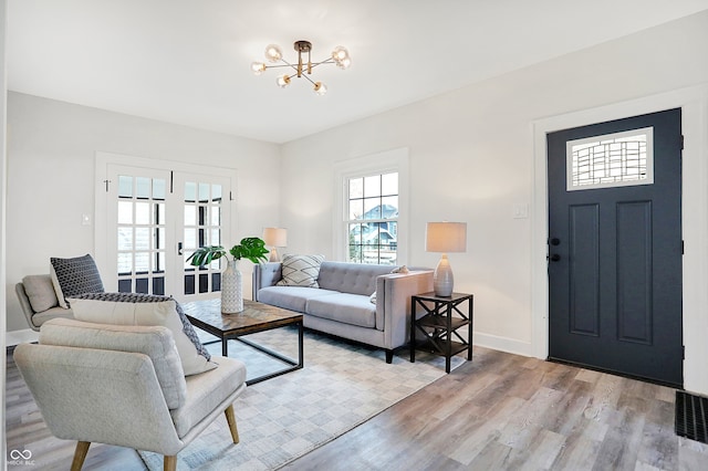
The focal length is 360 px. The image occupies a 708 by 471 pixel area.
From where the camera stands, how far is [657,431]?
2.00 meters

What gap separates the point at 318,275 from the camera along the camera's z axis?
4.51 metres

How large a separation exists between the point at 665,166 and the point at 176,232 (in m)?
5.12

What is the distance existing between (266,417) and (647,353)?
2734 mm

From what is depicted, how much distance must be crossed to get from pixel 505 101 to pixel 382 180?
1692 millimetres

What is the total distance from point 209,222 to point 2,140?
13.5ft

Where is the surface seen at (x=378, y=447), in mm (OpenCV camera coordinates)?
(127, 1077, 1853)

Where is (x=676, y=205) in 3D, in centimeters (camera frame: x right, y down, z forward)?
(226, -21, 255)

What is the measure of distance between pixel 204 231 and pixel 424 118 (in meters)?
3.32

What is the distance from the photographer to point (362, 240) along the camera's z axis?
4836mm

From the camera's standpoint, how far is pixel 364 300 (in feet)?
11.8

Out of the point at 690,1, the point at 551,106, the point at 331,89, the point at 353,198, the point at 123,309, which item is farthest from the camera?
the point at 353,198

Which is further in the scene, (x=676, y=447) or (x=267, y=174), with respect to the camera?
(x=267, y=174)

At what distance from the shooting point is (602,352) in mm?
2891

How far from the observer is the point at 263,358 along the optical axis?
3.15m

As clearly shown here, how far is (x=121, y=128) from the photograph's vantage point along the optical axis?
441 cm

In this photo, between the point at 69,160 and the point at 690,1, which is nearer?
the point at 690,1

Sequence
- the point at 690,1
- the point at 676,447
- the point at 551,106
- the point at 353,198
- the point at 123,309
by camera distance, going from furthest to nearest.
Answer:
the point at 353,198
the point at 551,106
the point at 690,1
the point at 676,447
the point at 123,309

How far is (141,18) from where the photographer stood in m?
2.50

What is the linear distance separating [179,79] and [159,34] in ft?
2.63

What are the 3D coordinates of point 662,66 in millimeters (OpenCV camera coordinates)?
(2207, -1209, 2609)

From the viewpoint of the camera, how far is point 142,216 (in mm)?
4594

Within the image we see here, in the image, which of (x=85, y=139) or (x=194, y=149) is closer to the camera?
(x=85, y=139)
